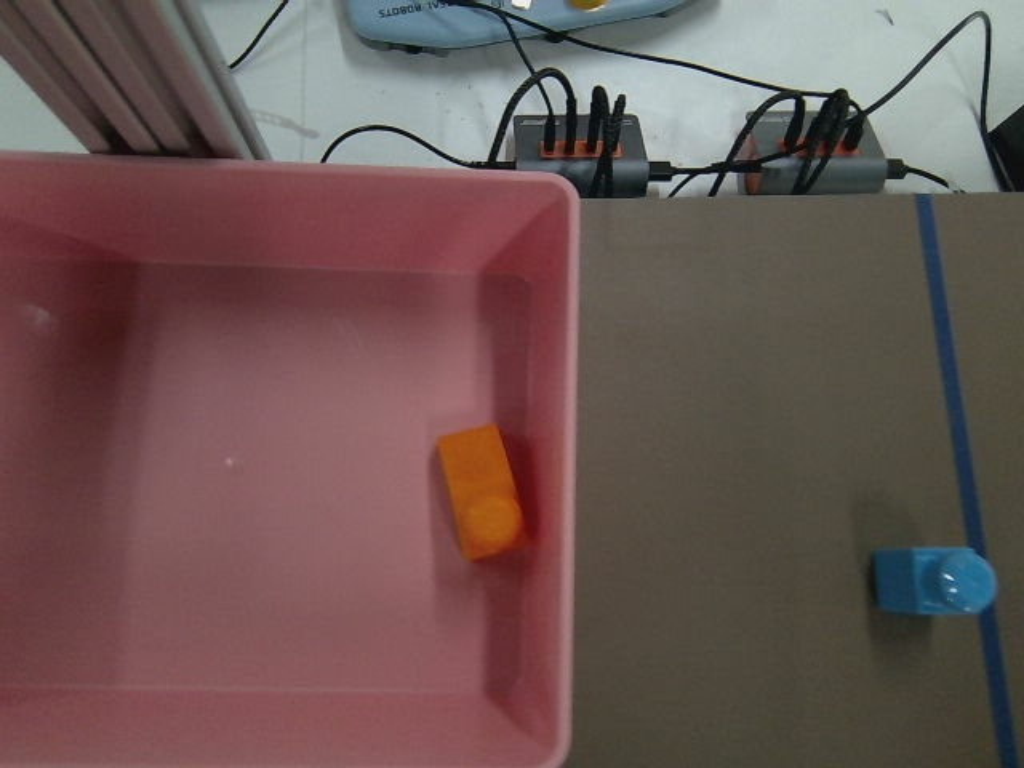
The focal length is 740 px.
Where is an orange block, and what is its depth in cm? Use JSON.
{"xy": [474, 460], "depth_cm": 36.2}
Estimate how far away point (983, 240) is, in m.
0.442
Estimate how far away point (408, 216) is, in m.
0.353
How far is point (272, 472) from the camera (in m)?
0.384
